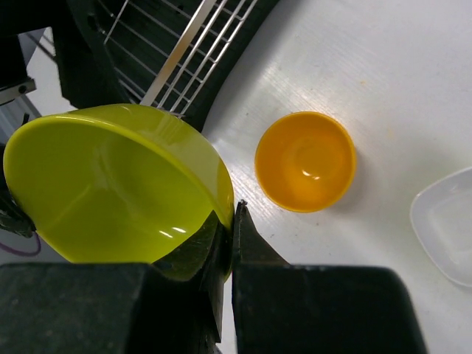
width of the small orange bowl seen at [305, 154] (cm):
11.0
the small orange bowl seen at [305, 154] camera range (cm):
35.2
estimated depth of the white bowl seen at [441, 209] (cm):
31.1
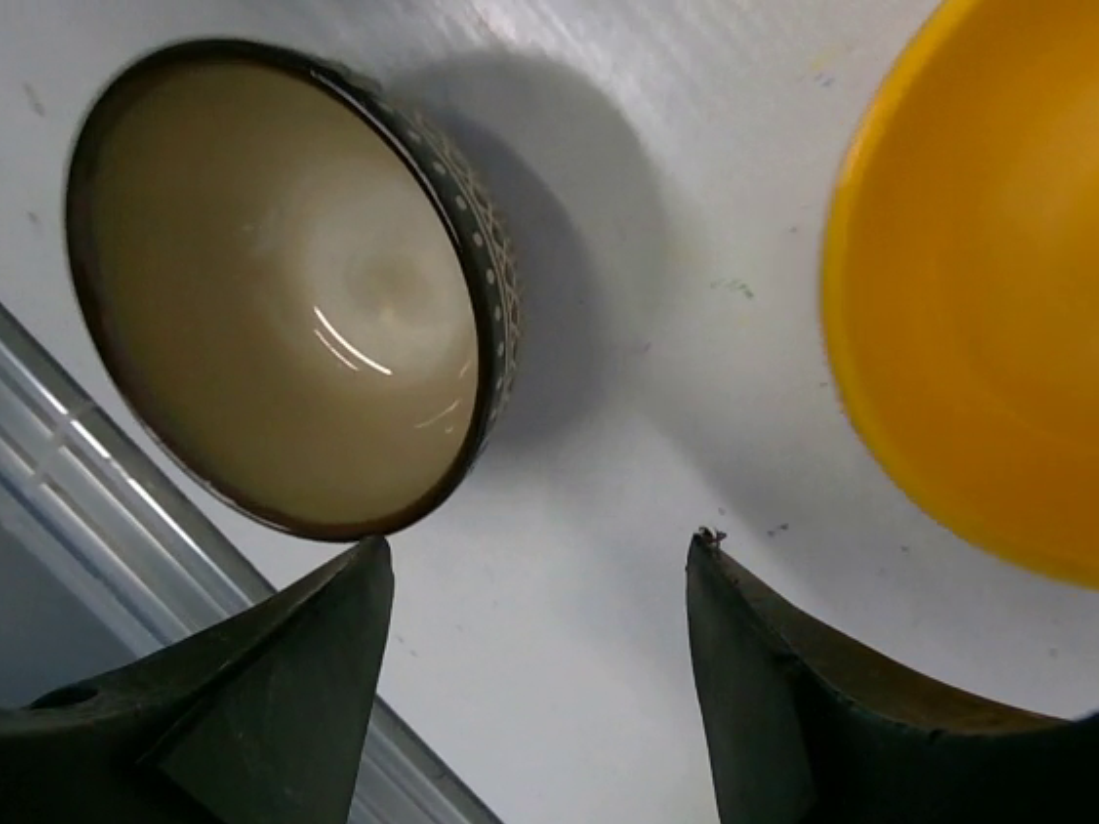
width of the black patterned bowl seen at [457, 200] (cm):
11.2
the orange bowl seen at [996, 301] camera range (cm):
14.7
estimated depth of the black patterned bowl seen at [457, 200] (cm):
14.4
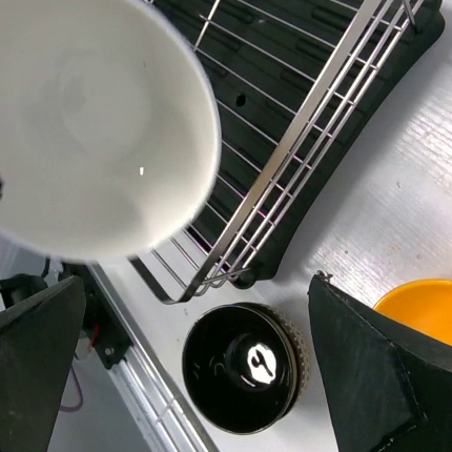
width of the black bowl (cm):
11.3
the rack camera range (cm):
31.0
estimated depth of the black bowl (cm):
42.1
